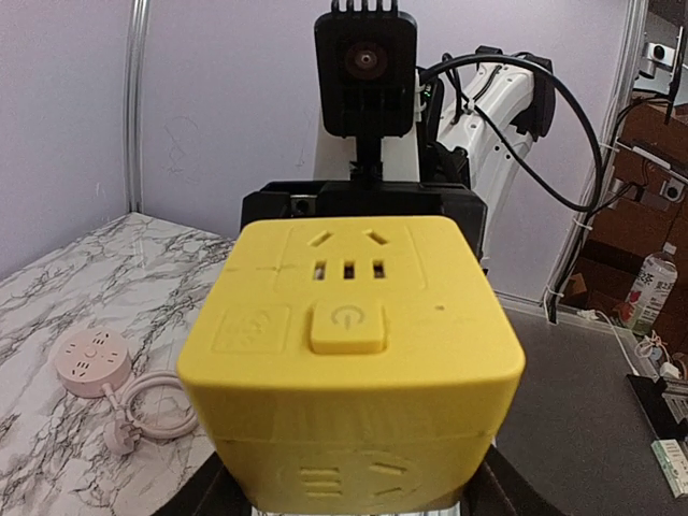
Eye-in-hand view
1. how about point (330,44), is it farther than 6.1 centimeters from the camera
Yes
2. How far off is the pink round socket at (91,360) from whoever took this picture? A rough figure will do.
35 centimeters
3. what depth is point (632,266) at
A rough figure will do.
161 centimeters
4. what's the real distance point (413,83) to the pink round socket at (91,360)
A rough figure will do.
45 centimeters
